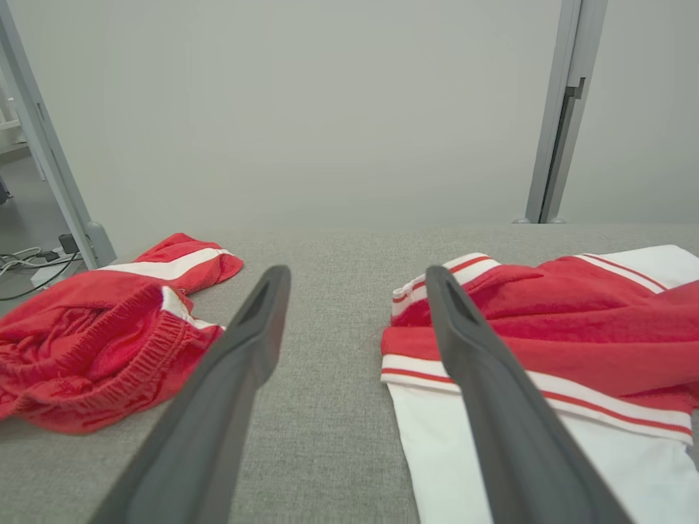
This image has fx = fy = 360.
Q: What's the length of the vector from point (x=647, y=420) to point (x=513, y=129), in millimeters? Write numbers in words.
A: Five hundred fifty-nine millimetres.
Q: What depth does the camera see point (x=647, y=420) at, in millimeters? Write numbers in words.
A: One hundred seventy-nine millimetres.
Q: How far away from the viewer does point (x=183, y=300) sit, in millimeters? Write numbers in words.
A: Two hundred fifty-five millimetres.
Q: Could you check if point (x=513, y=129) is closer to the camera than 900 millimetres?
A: Yes.
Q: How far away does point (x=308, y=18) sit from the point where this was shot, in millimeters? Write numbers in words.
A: Five hundred seventy-five millimetres.
